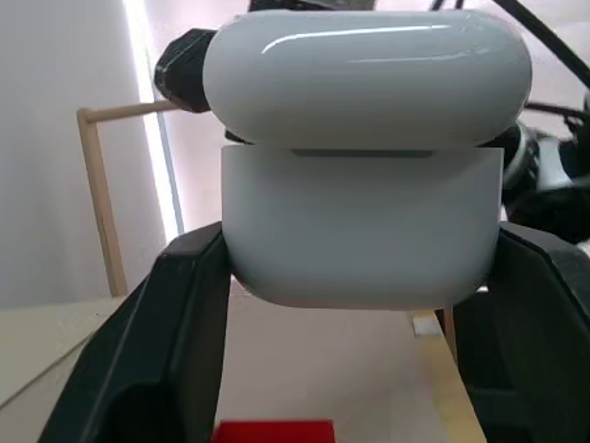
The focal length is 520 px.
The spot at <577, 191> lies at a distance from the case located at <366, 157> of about twelve inches.
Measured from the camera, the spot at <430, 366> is seventeen inches away.
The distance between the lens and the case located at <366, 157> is three inches.
